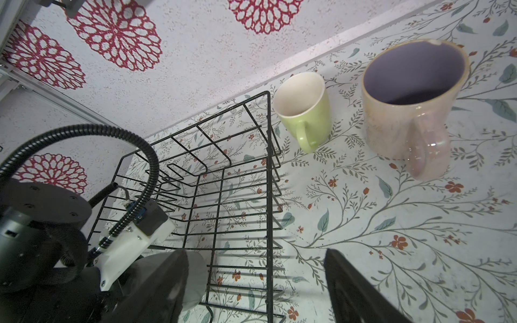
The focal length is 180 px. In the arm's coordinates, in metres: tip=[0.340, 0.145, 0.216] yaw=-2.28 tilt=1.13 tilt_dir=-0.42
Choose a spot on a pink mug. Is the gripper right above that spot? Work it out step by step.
Pink mug: pixel (415, 76)
Spot straight below the gripper: (336, 277)
Error right in the picture ≈ 0.157 m
Error up in the picture ≈ 0.203 m
Picture right, in the arm's axes = (cos(yaw), sin(yaw)) = (cos(-2.28), sin(-2.28)) = (-0.651, -0.759)
Picture up, in the arm's axes = (-sin(yaw), cos(yaw)) = (0.759, -0.651)
Move = error right × picture right + error up × picture up = 0.157 × (-0.651, -0.759) + 0.203 × (0.759, -0.651) = (0.052, -0.251) m
Goal = tip + move = (0.340, 0.145) + (0.052, -0.251) = (0.392, -0.106) m
Length of the move = √(0.052² + (-0.251)²) = 0.256 m
Lined up (within 0.02 m)? 0.256 ≥ 0.02, so no
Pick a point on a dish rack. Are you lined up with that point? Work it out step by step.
Dish rack: pixel (218, 192)
Spot straight below the gripper: (336, 277)
Error right in the picture ≈ -0.219 m
Error up in the picture ≈ 0.156 m
Picture right, in the arm's axes = (cos(yaw), sin(yaw)) = (cos(-2.28), sin(-2.28)) = (-0.651, -0.759)
Picture up, in the arm's axes = (-sin(yaw), cos(yaw)) = (0.759, -0.651)
Move = error right × picture right + error up × picture up = -0.219 × (-0.651, -0.759) + 0.156 × (0.759, -0.651) = (0.261, 0.065) m
Goal = tip + move = (0.340, 0.145) + (0.261, 0.065) = (0.601, 0.210) m
Length of the move = √(0.261² + 0.065²) = 0.269 m
Lined up (within 0.02 m)? 0.269 ≥ 0.02, so no
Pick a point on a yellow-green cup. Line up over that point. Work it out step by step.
Yellow-green cup: pixel (300, 100)
Spot straight below the gripper: (336, 277)
Error right in the picture ≈ 0.009 m (as if seen from straight overhead; perspective puts the point's pixel left of the landing spot)
Error up in the picture ≈ 0.245 m
Picture right, in the arm's axes = (cos(yaw), sin(yaw)) = (cos(-2.28), sin(-2.28)) = (-0.651, -0.759)
Picture up, in the arm's axes = (-sin(yaw), cos(yaw)) = (0.759, -0.651)
Move = error right × picture right + error up × picture up = 0.009 × (-0.651, -0.759) + 0.245 × (0.759, -0.651) = (0.180, -0.166) m
Goal = tip + move = (0.340, 0.145) + (0.180, -0.166) = (0.520, -0.021) m
Length of the move = √(0.180² + (-0.166)²) = 0.245 m
Lined up before the move (within 0.02 m)? 0.245 ≥ 0.02, so no
